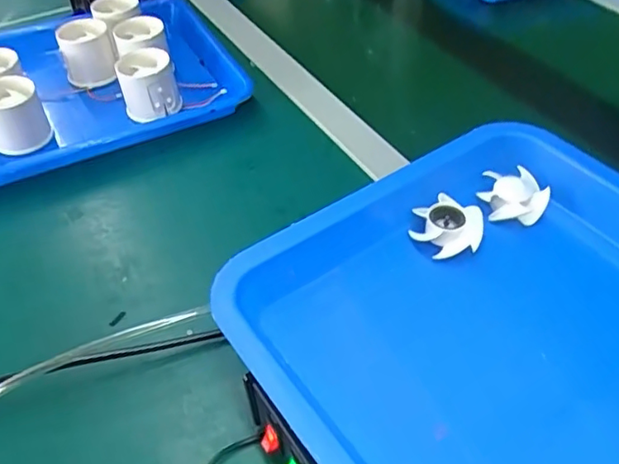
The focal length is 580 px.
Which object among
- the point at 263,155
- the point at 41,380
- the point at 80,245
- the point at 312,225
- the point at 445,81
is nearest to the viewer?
the point at 312,225

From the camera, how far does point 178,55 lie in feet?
2.18

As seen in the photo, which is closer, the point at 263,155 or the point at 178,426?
the point at 178,426

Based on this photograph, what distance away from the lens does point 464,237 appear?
0.36m

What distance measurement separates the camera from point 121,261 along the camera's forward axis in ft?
1.50

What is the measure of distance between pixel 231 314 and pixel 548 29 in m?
0.72

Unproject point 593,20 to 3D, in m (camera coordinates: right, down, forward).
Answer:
(0.400, -0.298, 0.818)

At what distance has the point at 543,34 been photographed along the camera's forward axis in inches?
32.77

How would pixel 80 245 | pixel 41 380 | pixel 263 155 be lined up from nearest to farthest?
pixel 41 380, pixel 80 245, pixel 263 155

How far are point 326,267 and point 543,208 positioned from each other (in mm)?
148

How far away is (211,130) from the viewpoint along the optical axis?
568 millimetres

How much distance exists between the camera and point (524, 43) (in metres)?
0.84

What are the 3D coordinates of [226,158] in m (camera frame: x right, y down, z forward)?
(-0.079, -0.069, 0.551)

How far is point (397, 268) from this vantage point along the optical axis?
14.51 inches

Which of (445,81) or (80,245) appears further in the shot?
(445,81)

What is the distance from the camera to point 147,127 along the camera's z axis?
541 mm

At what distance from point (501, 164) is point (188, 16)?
17.96 inches

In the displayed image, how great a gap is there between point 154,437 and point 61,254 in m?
0.19

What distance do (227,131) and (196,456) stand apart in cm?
31.7

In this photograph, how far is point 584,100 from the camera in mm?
953

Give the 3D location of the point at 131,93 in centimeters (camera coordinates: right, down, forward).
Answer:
(-17.1, -13.3, 55.8)

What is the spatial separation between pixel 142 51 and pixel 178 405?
35.5 cm
